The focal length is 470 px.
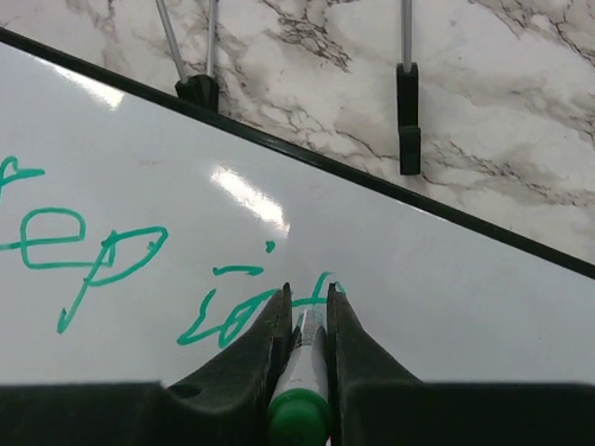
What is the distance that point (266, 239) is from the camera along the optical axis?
0.196 m

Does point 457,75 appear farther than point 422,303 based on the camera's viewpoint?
Yes

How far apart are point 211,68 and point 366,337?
0.299 meters

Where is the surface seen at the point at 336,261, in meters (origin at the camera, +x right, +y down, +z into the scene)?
(0.016, 0.016, 0.193)

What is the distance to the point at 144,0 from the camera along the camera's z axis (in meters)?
0.390

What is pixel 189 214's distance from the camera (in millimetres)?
199

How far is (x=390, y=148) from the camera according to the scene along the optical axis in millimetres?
318

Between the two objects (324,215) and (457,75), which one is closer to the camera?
(324,215)

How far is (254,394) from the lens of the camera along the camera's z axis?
2.92 inches

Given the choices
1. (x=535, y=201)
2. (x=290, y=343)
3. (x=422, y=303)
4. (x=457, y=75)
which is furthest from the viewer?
(x=457, y=75)

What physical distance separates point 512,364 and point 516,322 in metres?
0.018

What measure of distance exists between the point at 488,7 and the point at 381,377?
1.071 feet

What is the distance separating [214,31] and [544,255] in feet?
0.968

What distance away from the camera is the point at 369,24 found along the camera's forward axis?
0.342 meters

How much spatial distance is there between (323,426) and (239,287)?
0.419 ft

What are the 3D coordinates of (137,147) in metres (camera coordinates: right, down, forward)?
(-0.066, -0.031, 0.199)

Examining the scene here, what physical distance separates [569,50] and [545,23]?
0.085ft

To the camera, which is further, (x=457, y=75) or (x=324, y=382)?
(x=457, y=75)

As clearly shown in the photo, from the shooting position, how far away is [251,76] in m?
0.353

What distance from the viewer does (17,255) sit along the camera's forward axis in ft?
0.687

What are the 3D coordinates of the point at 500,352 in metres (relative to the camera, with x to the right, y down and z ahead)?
(0.083, 0.053, 0.184)

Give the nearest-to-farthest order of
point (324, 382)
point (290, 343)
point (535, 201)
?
point (324, 382) < point (290, 343) < point (535, 201)

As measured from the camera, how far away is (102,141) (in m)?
0.200
